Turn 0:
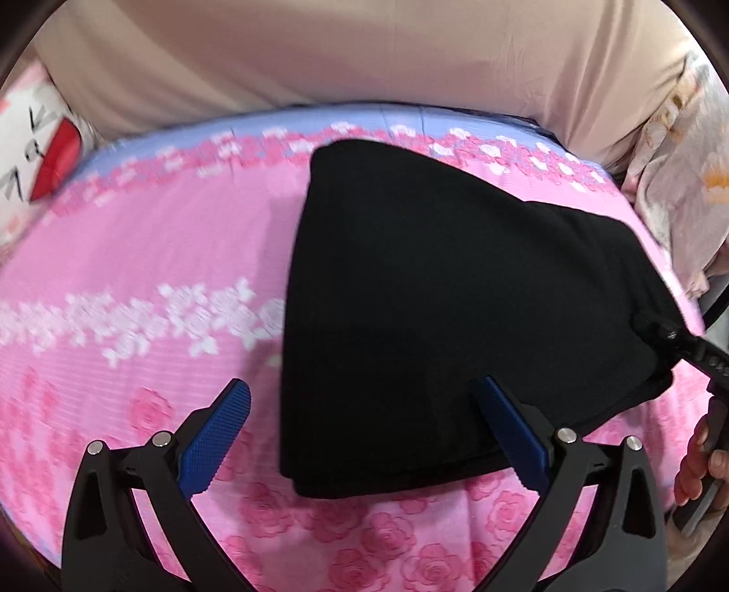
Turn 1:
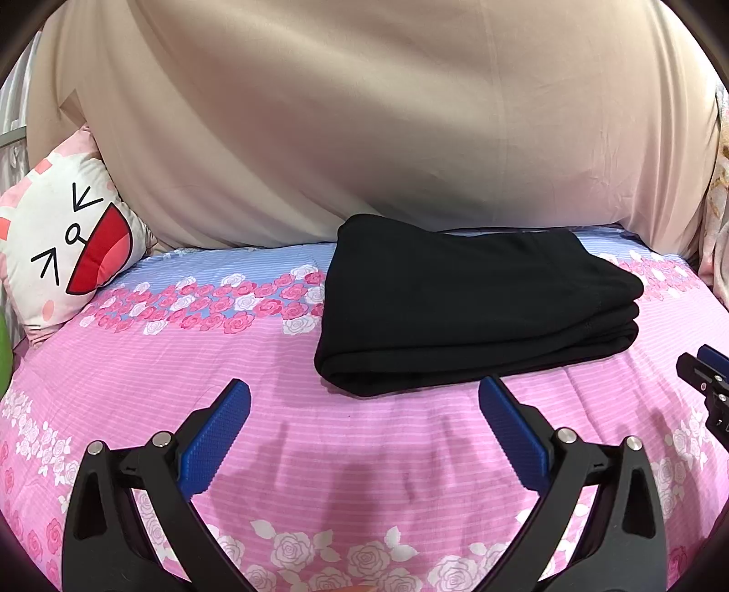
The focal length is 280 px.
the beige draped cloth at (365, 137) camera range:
11 inches
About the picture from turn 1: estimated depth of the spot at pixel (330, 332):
8 inches
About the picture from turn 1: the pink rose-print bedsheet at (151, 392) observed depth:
8 inches
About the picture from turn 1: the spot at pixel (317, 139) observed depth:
12 inches
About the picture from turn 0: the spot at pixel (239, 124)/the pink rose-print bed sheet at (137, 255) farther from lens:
the spot at pixel (239, 124)
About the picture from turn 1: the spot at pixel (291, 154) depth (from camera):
12 inches
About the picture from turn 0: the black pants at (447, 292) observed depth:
6 inches
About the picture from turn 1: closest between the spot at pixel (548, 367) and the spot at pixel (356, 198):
the spot at pixel (548, 367)
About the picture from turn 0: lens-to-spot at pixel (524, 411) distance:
3 inches
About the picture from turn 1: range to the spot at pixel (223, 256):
18 inches
